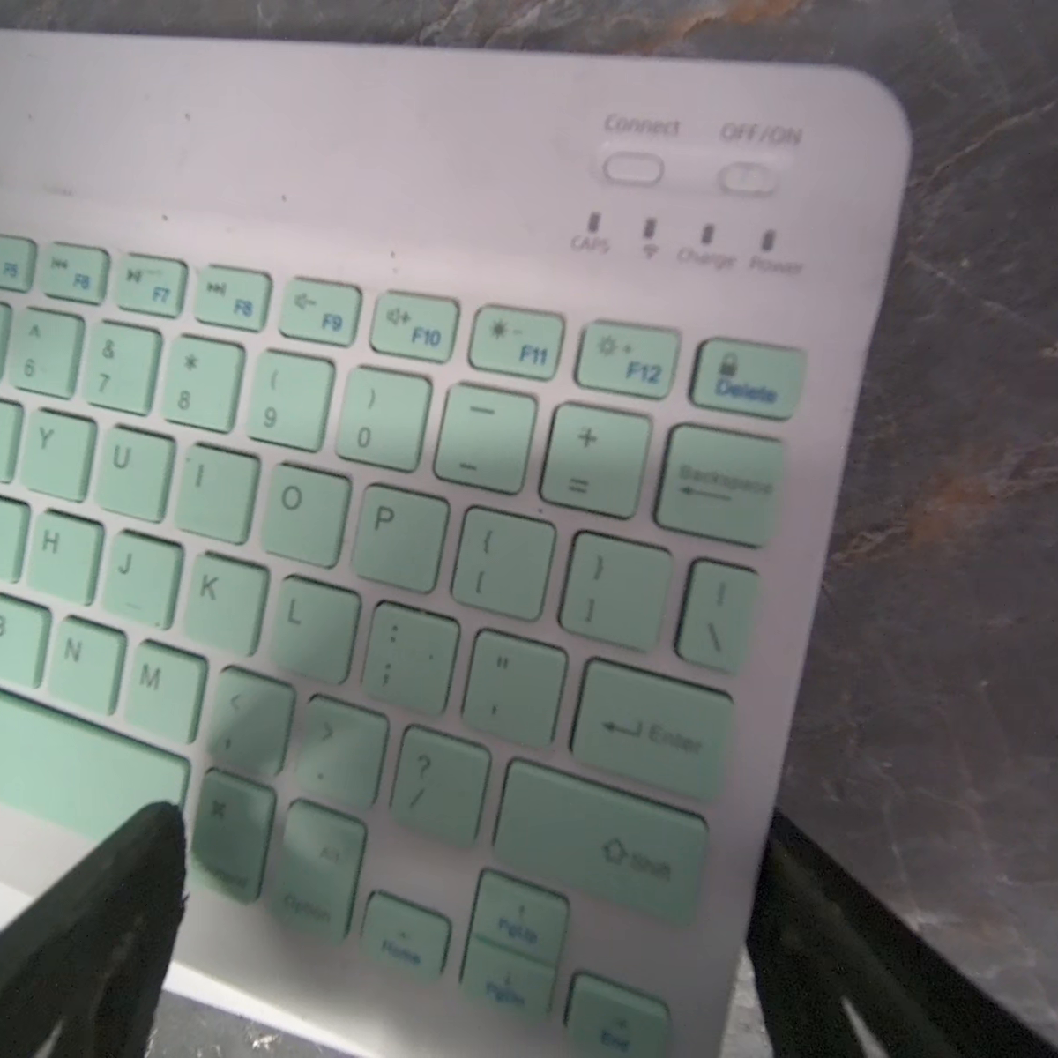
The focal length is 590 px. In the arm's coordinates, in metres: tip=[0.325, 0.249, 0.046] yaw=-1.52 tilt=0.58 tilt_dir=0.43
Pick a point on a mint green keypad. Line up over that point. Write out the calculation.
Mint green keypad: at (433, 802)
Spot straight below the gripper: (461, 851)
Offset right in the image: about -0.005 m
Offset up in the image: about 0.007 m
Image right, in the arm's axes = (cos(yaw), sin(yaw)) = (cos(-1.52), sin(-1.52)) = (0.051, -0.999)
Image up, in the arm's axes = (-sin(yaw), cos(yaw)) = (0.999, 0.051)
Move = offset right * image right + offset up * image up = -0.005 * (0.051, -0.999) + 0.007 * (0.999, 0.051) = (0.007, 0.005) m
Goal = tip + move = (0.325, 0.249) + (0.007, 0.005) = (0.332, 0.254) m
Distance to move = sqrt(0.007^2 + 0.005^2) = 0.009 m
Already lined up (within 0.02 m)? 0.009 < 0.02, so yes
